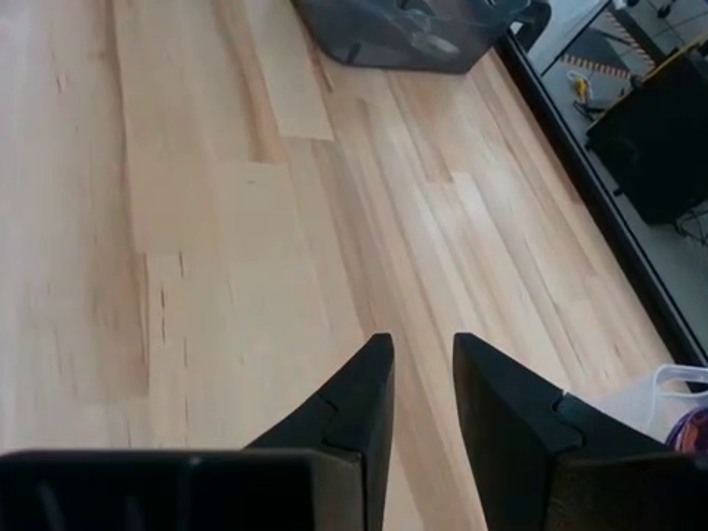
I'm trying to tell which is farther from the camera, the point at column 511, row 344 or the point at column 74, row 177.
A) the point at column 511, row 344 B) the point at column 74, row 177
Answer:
A)
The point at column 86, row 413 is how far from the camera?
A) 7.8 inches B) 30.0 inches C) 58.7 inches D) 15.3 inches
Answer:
A)
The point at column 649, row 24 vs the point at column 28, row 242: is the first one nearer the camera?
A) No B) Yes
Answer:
A)
